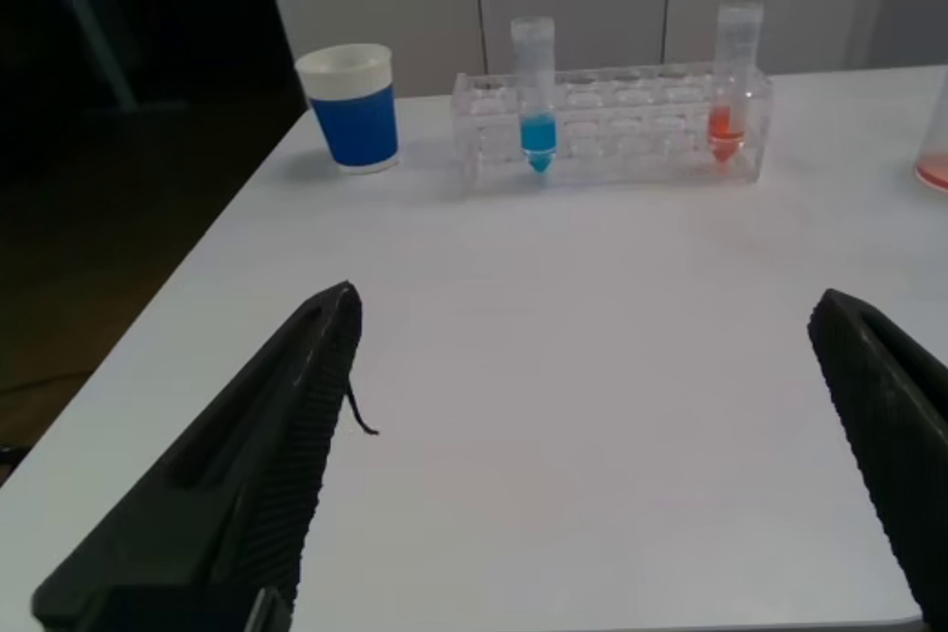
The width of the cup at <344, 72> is 0.064 m.
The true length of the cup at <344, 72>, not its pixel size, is 0.105 m.
